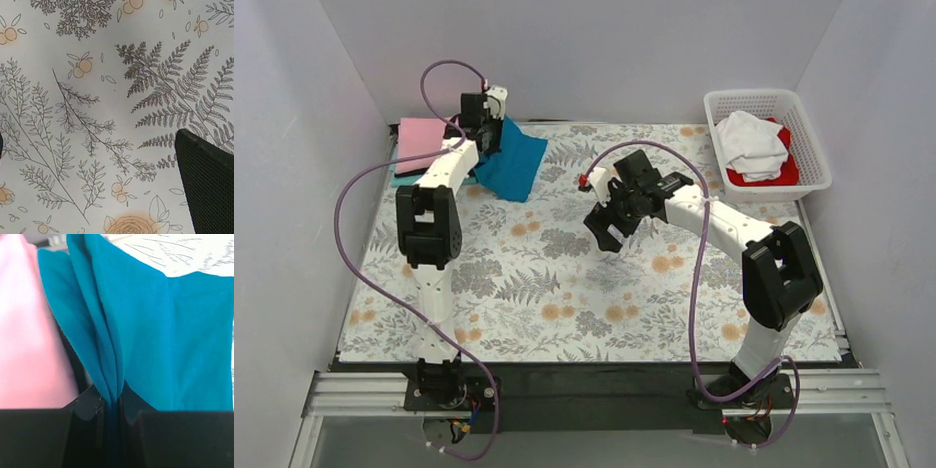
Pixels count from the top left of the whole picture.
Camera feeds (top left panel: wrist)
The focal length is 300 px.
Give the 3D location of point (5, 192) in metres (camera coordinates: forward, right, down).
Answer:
(0.257, -0.096, 0.065)

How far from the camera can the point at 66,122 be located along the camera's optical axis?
0.240 metres

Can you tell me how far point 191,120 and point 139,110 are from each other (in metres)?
0.042

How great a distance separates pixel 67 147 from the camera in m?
0.246

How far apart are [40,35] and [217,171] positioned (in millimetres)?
166

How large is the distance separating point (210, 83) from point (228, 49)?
0.092 feet

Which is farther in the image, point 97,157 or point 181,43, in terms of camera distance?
point 97,157

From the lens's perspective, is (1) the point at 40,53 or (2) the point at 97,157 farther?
(2) the point at 97,157

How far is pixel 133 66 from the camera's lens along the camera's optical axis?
0.229 m

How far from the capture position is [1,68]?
22.5cm

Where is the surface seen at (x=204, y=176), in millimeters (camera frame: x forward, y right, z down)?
(116, 32, 22)

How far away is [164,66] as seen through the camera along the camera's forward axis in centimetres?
22.9

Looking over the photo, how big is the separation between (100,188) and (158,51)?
0.121 meters

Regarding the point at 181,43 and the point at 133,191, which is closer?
the point at 181,43

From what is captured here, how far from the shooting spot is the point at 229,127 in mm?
246

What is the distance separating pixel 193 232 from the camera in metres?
0.274

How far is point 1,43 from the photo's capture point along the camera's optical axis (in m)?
0.220
